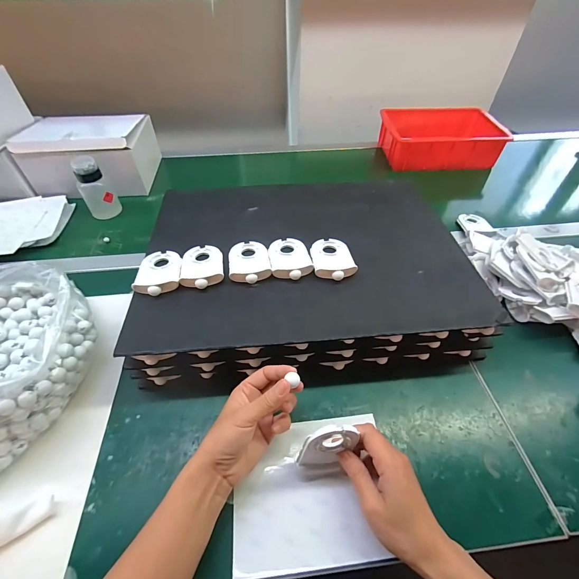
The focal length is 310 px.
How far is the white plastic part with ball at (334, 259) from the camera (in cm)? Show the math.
Opposite edges: (313, 264), (356, 264)
Actual size: about 6.4 cm
Size in the image = 356 - 313 = 43 px
Distance from the camera = focal length * actual size / size in the image = 310 * 6.4 / 43 = 46.1 cm
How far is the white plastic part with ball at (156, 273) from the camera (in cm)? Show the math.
Opposite edges: (132, 284), (179, 284)
Actual size: about 6.6 cm
Size in the image = 179 - 132 = 47 px
Distance from the camera = focal length * actual size / size in the image = 310 * 6.6 / 47 = 43.5 cm
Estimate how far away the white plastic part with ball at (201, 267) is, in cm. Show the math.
Opposite edges: (180, 267), (223, 267)
Actual size: about 6.2 cm
Size in the image = 223 - 180 = 43 px
Distance from the camera = focal length * actual size / size in the image = 310 * 6.2 / 43 = 44.7 cm
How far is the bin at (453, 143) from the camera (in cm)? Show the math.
Opposite edges: (377, 140), (512, 137)
Actual size: about 36.5 cm
Size in the image = sqrt((512 - 377)^2 + (140 - 137)^2) = 135 px
Distance from the camera = focal length * actual size / size in the image = 310 * 36.5 / 135 = 83.8 cm
